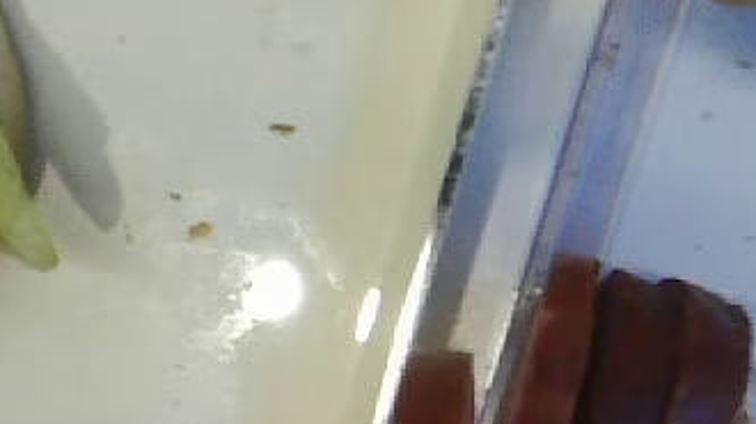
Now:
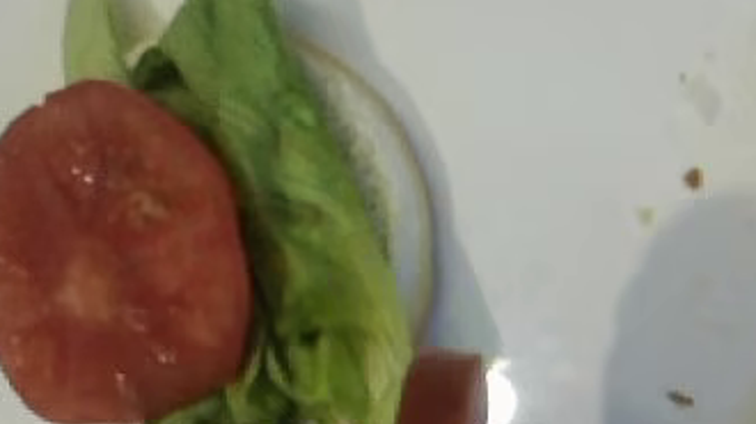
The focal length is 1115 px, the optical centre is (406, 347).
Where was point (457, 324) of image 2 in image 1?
[60, 113]
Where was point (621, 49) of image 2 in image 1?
out of view
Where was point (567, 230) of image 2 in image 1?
out of view
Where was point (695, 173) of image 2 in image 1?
out of view
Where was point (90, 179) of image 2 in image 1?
out of view
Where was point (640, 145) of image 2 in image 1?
out of view
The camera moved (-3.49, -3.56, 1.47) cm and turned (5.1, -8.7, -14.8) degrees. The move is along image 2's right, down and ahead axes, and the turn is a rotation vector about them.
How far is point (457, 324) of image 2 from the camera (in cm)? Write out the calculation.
In image 1: (60, 113)
Lens distortion: small
Without the rotation = (60, 113) rotated by (-5.1, 8.7, 14.8) degrees = (296, 164)
Disparity in x = 296 − 457 = -161 px
Pixels from centre = 296 − 406 = -110 px
Depth = (focal length × move right − pixels from centre × move ahead) / disparity = (1115 × (-3.49) − (-110) × 1.47) / (-161) = (-3891.35 − (-161.7)) / (-161) = -3729.65 / (-161) = 23.2 cm
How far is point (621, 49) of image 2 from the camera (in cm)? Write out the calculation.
In image 1: out of view, so can't triangulate
Depth by eye ≈ 21.5 cm
